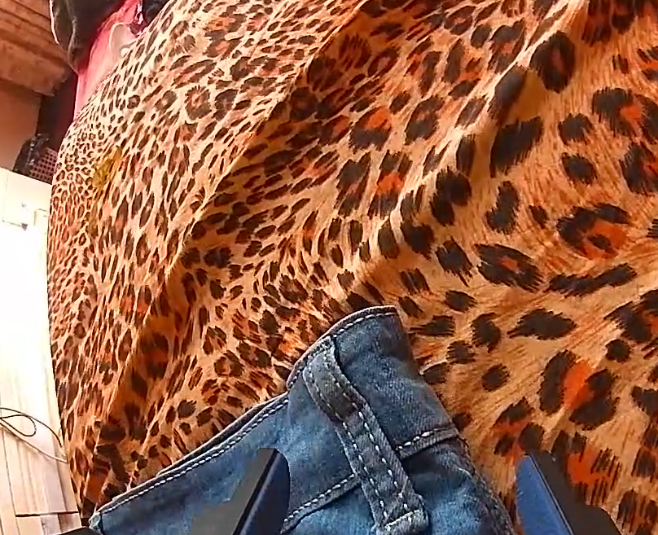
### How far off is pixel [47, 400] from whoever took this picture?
135.3 centimeters.

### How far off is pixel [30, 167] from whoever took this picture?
188.5 centimeters.

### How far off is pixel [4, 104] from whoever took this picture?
221.9 centimeters.

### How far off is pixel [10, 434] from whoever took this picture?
120.3 centimeters.

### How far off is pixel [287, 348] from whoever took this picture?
18.5 centimeters.

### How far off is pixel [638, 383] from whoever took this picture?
11.5 centimeters.

